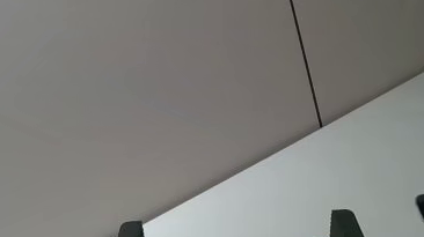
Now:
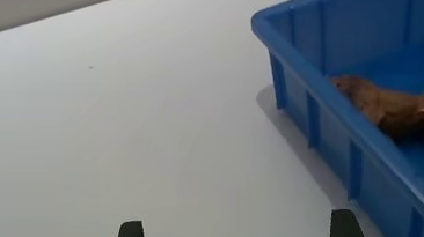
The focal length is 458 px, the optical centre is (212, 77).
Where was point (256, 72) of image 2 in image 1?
out of view
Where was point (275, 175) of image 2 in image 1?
out of view
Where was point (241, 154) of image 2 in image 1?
out of view
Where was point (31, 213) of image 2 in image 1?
out of view
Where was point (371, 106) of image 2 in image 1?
out of view
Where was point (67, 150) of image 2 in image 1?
out of view
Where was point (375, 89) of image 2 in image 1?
out of view
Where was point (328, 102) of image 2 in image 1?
out of view
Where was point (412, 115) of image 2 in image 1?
out of view
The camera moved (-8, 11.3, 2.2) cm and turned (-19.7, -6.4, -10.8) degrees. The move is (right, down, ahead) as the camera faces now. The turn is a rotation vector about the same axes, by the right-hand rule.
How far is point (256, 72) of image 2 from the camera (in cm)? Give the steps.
Same point in image 1: out of view, so can't triangulate
Depth ≈ 36.7 cm
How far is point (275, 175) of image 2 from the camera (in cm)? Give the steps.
Same point in image 1: out of view, so can't triangulate
Depth ≈ 28.4 cm
